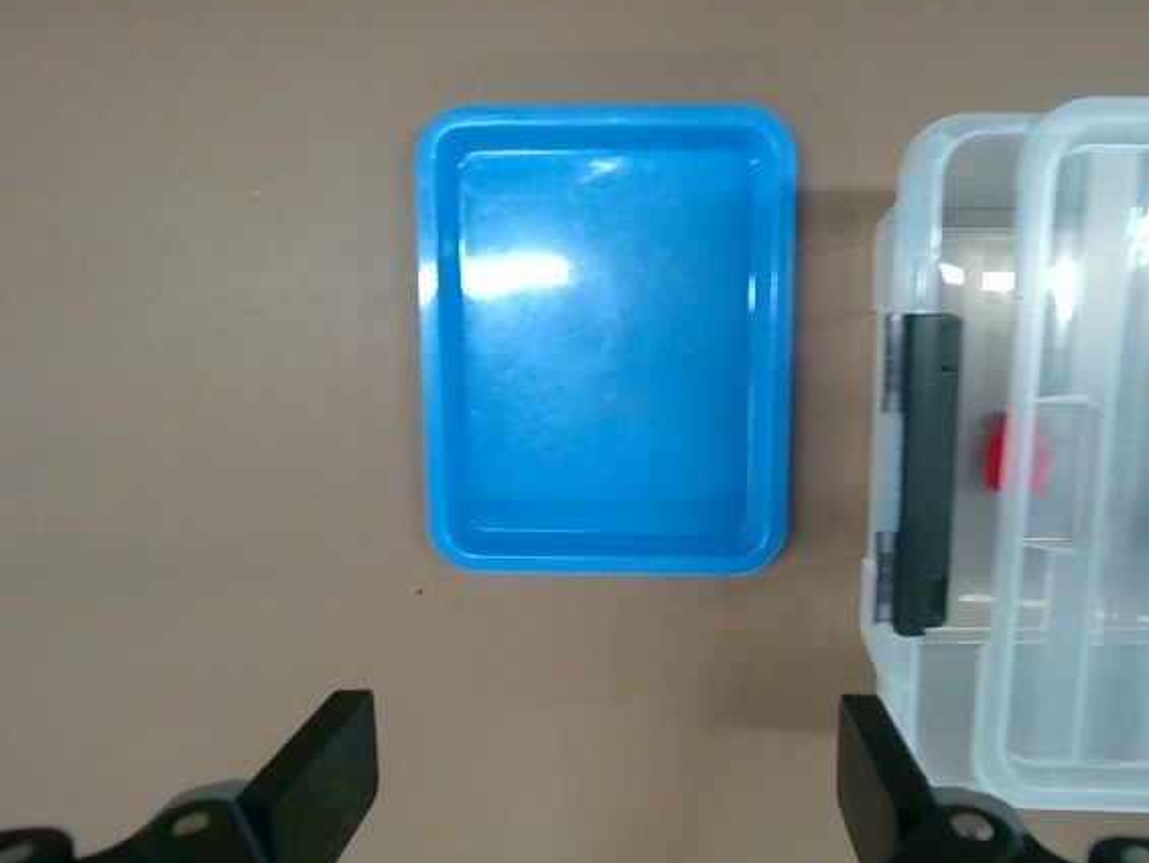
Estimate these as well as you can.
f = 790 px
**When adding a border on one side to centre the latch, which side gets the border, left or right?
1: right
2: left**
1

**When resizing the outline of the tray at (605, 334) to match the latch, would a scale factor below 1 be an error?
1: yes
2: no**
2

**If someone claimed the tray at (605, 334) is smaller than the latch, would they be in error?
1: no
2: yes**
2

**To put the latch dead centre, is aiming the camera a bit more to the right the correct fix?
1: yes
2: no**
1

